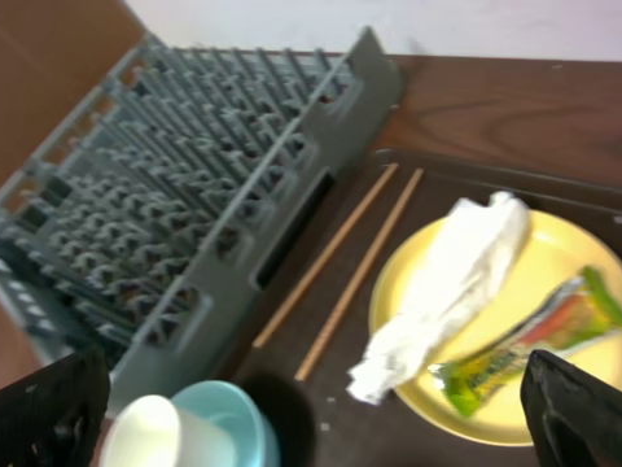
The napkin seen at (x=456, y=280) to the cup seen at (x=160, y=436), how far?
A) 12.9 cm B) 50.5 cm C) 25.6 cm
C) 25.6 cm
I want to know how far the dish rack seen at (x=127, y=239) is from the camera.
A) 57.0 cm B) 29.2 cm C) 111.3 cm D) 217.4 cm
A) 57.0 cm
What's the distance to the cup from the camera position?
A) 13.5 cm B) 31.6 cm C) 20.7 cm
B) 31.6 cm
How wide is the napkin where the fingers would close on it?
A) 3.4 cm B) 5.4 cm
B) 5.4 cm
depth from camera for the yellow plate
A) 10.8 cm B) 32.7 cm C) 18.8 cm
B) 32.7 cm
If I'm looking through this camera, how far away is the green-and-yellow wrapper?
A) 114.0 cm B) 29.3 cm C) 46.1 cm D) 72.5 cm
B) 29.3 cm
